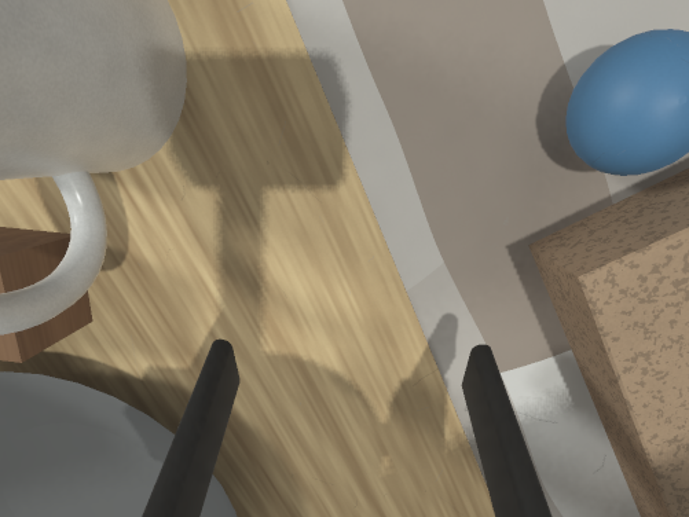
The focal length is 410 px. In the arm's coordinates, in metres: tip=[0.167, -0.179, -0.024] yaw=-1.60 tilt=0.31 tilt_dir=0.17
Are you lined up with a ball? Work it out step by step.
Ball: at (647, 102)
Going straight down, the gripper lands at: (356, 332)
Error right in the image ≈ 0.072 m
Error up in the image ≈ 0.080 m
Image right, in the arm's axes = (cos(yaw), sin(yaw)) = (cos(-1.60), sin(-1.60)) = (-0.029, -1.000)
Image up, in the arm's axes = (-sin(yaw), cos(yaw)) = (1.000, -0.029)
Move = error right * image right + error up * image up = 0.072 * (-0.029, -1.000) + 0.080 * (1.000, -0.029) = (0.078, -0.074) m
New position = tip + move = (0.167, -0.179) + (0.078, -0.074) = (0.245, -0.253) m
Distance to move = sqrt(0.078^2 + (-0.074)^2) = 0.108 m
Lined up (within 0.02 m)? 0.108 >= 0.02, so no
